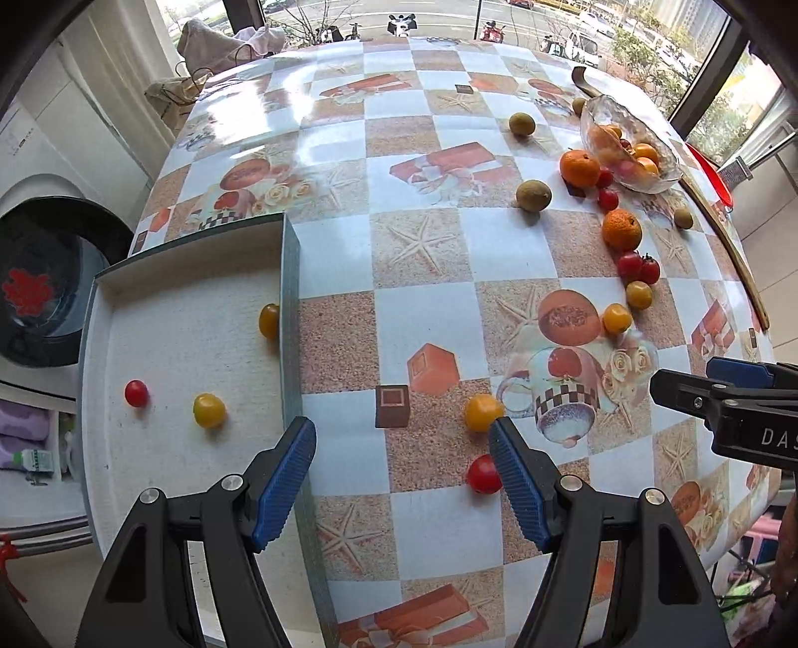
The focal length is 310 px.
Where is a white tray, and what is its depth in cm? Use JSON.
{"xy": [173, 316], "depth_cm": 19.0}
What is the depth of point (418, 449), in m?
0.17
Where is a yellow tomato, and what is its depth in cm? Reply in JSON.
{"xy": [483, 408], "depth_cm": 16.2}
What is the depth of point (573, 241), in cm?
20.8
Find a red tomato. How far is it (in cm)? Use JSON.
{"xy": [483, 478], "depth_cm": 15.1}
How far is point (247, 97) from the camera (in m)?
0.27
